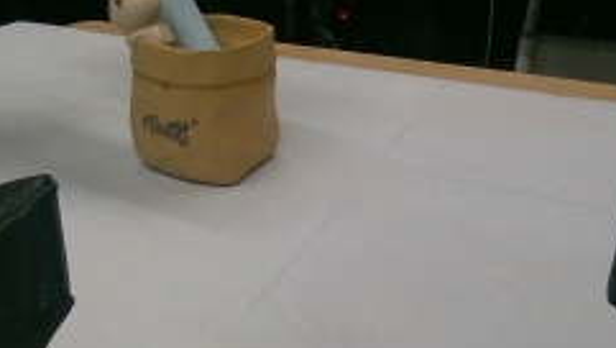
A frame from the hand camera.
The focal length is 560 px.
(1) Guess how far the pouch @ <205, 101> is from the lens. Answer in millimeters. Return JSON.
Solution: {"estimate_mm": 282}
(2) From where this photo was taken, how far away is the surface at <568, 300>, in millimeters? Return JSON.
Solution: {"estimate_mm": 226}
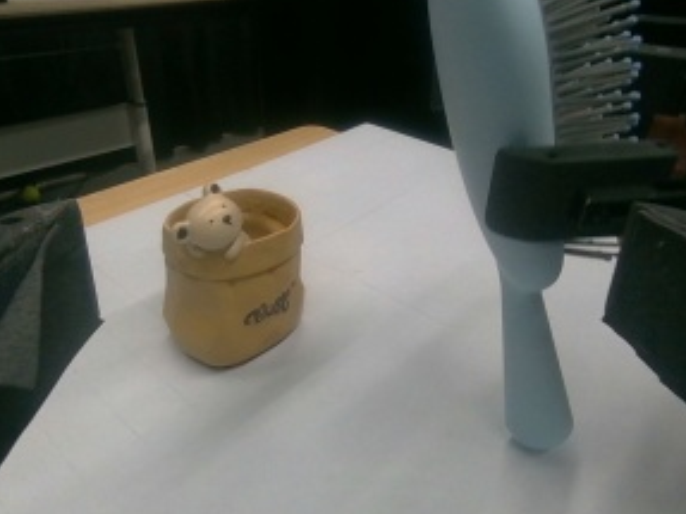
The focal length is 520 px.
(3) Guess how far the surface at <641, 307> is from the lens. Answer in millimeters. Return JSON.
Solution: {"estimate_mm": 86}
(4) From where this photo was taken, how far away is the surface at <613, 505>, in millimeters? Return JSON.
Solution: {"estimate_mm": 305}
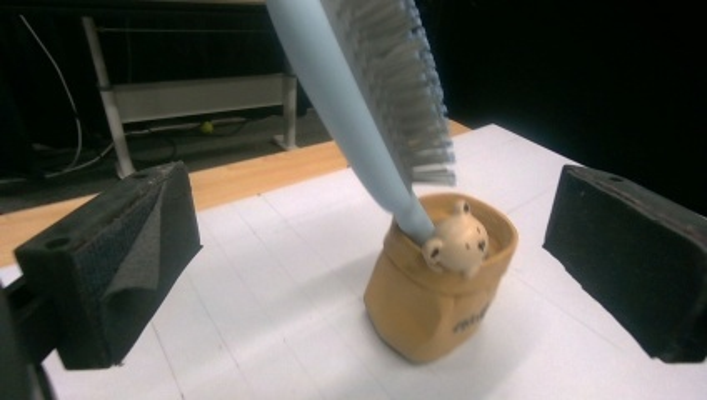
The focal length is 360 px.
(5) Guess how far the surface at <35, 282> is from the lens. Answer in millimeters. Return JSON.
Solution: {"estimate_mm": 54}
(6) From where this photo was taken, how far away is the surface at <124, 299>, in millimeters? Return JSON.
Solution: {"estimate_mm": 64}
